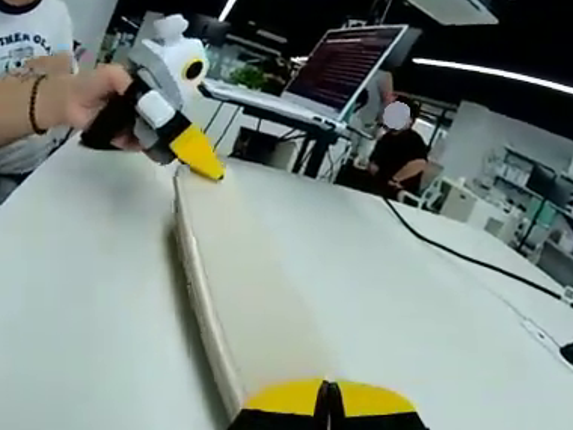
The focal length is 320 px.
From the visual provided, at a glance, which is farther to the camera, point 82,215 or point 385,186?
point 385,186

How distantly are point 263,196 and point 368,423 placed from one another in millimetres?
368

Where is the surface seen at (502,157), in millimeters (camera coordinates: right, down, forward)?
(3600, -1041, 4405)

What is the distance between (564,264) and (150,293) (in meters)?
5.078

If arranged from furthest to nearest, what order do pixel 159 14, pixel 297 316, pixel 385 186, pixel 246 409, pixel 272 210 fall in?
pixel 159 14, pixel 385 186, pixel 272 210, pixel 297 316, pixel 246 409

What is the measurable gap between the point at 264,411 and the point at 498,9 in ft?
11.513

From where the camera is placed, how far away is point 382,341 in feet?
0.696

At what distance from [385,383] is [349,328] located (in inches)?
2.13

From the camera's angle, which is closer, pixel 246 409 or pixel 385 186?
pixel 246 409

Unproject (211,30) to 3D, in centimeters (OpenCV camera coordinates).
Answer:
(-99.9, -229.5, 343.4)

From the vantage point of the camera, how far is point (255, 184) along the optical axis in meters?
0.462

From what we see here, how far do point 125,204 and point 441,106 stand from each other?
6.385 metres

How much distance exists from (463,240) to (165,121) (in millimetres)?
663

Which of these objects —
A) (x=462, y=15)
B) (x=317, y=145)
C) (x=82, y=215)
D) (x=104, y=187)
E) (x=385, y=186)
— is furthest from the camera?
(x=462, y=15)

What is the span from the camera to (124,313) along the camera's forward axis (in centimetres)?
15.8

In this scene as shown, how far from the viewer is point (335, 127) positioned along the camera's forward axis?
1.780 feet

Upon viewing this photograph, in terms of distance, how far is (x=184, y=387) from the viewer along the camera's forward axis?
0.425 ft

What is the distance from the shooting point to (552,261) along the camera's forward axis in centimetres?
340.9

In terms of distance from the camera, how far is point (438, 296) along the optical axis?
12.55 inches

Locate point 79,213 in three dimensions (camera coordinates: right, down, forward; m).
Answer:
(-0.176, -0.004, 0.227)

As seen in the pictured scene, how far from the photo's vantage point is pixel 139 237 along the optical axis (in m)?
0.233

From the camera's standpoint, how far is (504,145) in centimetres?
441.4

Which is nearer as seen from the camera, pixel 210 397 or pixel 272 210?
pixel 210 397
